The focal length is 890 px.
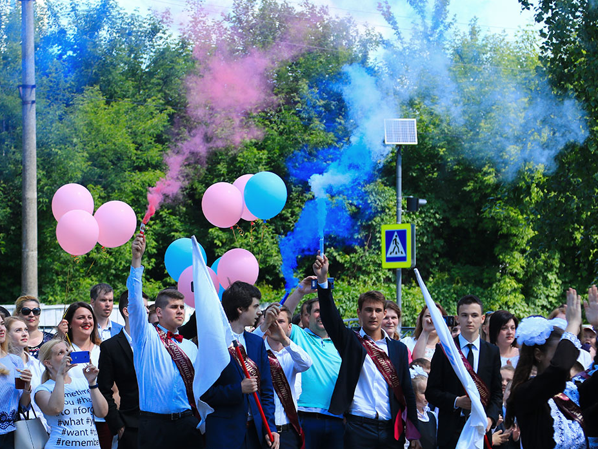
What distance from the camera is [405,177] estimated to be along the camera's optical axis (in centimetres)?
2582

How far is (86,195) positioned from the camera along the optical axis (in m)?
11.5

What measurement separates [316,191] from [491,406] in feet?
39.7

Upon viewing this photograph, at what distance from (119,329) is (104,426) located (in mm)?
806

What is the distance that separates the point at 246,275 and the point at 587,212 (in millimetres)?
6249

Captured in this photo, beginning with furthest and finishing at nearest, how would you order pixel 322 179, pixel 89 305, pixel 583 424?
pixel 322 179 → pixel 89 305 → pixel 583 424

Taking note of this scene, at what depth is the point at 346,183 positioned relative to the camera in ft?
64.6

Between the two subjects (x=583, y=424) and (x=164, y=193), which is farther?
(x=164, y=193)

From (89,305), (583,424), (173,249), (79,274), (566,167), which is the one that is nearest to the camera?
(583,424)

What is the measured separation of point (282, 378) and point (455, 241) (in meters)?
21.8

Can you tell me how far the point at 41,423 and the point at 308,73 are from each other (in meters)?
17.7

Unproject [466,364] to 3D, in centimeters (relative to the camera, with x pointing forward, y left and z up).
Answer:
(678, -128, -107)

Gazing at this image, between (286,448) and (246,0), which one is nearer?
(286,448)

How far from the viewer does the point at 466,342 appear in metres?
6.96

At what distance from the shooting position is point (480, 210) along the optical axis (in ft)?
87.5

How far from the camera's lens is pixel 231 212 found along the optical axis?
11.3 metres

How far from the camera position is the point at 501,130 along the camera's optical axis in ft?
62.8

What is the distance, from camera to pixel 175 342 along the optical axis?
6.41 m

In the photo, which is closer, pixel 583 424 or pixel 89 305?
pixel 583 424

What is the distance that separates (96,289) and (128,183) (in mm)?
17455

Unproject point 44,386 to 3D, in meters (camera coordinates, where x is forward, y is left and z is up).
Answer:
(6.39, 1.84, -1.17)

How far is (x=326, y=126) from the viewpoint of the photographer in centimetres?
2078

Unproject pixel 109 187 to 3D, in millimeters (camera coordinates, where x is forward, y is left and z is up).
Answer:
(24943, 5357, 1039)
